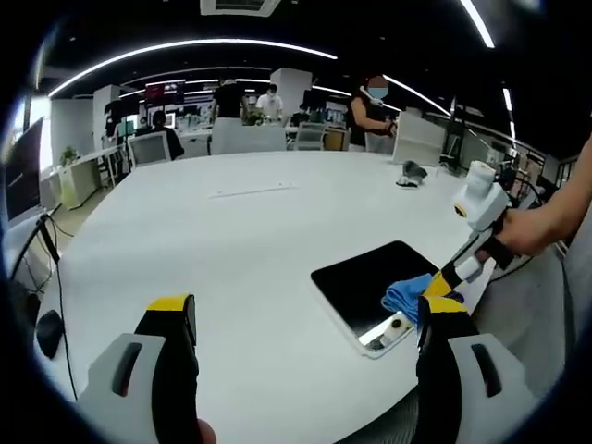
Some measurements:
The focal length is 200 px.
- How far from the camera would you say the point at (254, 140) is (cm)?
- The depth is 121.0 cm.
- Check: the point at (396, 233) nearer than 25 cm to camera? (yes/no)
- No.
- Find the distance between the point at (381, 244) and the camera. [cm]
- I'd estimate 40.1 cm.
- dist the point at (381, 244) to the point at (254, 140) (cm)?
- They're about 111.2 cm apart.
